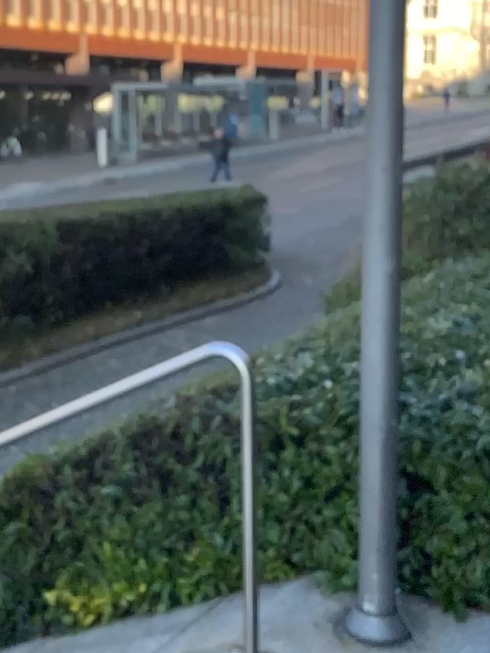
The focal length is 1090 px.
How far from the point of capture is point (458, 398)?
160 inches

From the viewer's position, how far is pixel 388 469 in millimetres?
3425

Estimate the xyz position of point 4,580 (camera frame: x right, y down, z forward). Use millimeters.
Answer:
(-1033, 1088, 4686)

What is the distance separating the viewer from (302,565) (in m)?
3.87

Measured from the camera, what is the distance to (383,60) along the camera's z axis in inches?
125

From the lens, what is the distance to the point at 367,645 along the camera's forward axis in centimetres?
340

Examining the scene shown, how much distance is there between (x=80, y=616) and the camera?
438 centimetres

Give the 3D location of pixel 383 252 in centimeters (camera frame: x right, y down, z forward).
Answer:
(42, -23, 333)

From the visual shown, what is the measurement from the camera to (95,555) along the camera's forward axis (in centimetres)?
435

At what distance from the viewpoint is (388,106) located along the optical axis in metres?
3.21

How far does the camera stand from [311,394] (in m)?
4.01
